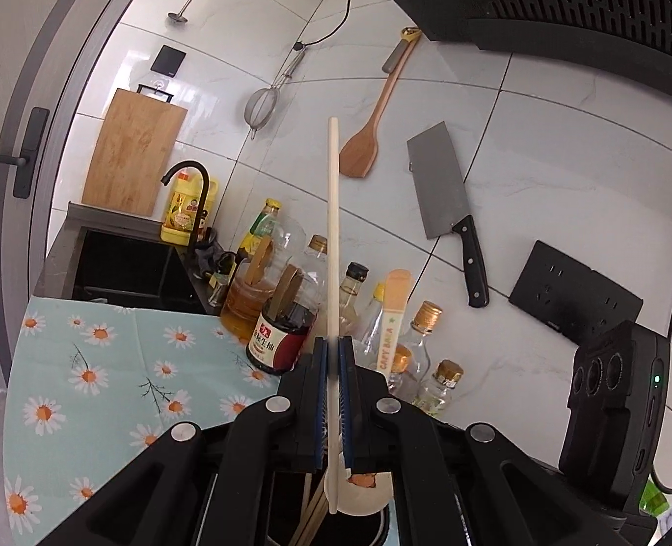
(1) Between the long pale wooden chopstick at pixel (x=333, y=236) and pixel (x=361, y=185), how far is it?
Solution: 45.2 cm
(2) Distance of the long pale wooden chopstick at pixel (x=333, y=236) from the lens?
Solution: 13.4 cm
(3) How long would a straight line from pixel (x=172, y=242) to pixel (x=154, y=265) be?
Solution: 9.5 cm
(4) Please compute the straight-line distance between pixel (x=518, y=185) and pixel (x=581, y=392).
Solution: 31.5 cm
